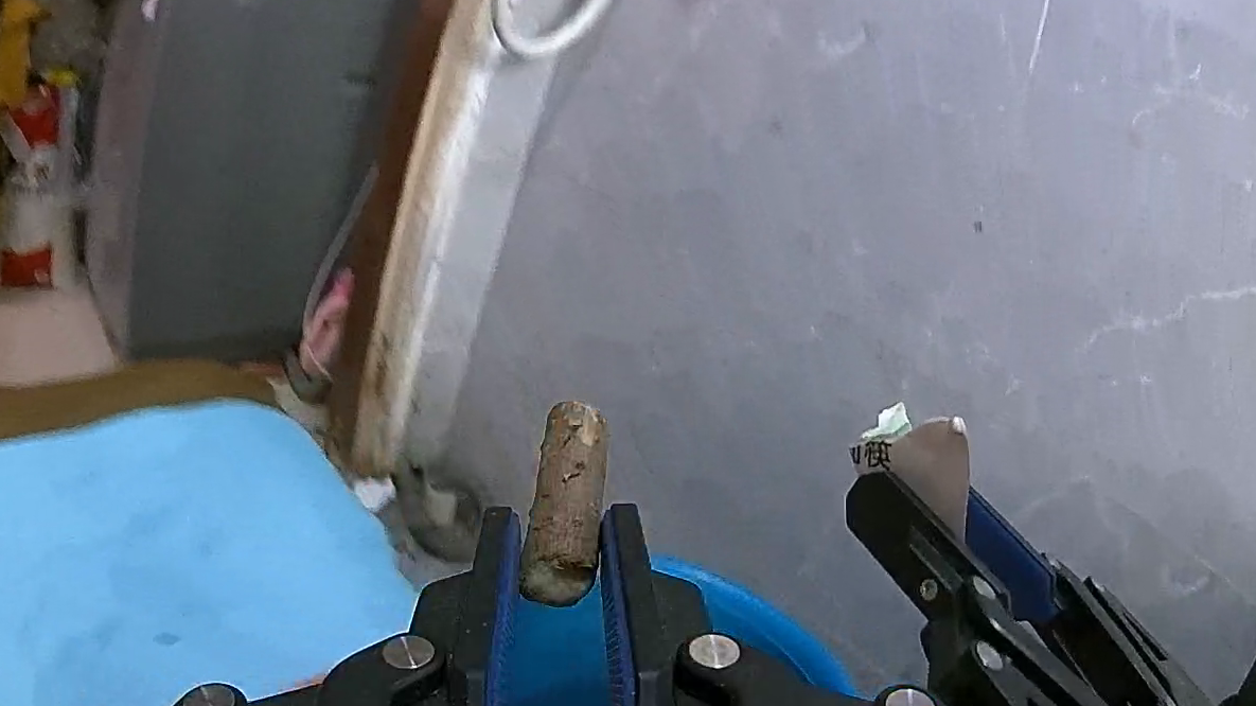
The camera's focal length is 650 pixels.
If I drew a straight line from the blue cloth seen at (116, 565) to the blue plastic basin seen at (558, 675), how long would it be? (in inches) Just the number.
13.8
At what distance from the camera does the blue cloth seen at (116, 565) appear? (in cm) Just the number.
17.5
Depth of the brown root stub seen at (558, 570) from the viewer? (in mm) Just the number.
110
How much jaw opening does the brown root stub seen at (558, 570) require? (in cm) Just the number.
1.3
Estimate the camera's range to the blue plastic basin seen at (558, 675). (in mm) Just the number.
443
